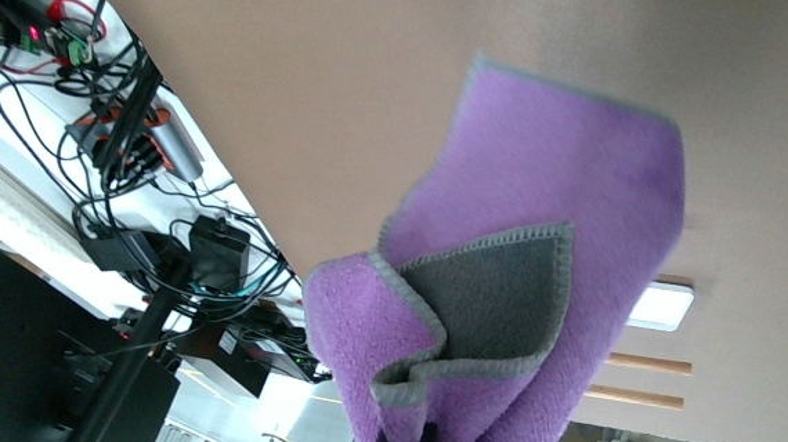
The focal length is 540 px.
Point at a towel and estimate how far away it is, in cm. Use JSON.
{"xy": [553, 196], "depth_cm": 19.7}
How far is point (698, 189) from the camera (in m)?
0.48
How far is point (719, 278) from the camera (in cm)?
57.8
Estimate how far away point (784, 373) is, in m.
0.70
